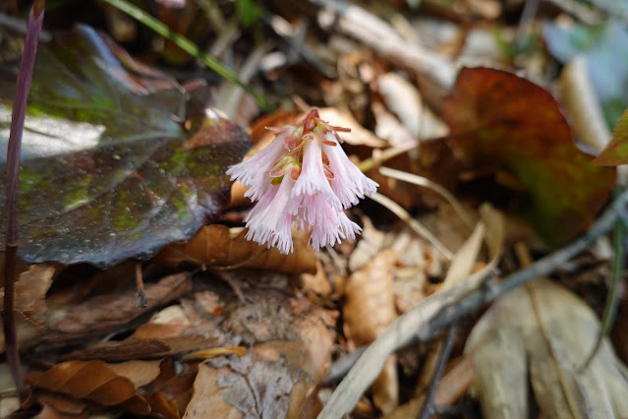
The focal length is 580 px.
The dry brown leaf @ column 374, row 318 and the bell-shaped flower @ column 302, row 186 differ in depth, and the closer of them is the bell-shaped flower.
The spot at column 149, row 101 and the spot at column 428, row 143 differ in depth, and the closer of them is the spot at column 149, row 101.
The spot at column 565, row 190 and the spot at column 278, row 94 differ in depth, and the closer of them is the spot at column 565, row 190.
The straight-line distance between the spot at column 428, row 143 and the dry brown leaf @ column 374, row 318 is 6.5 centimeters.
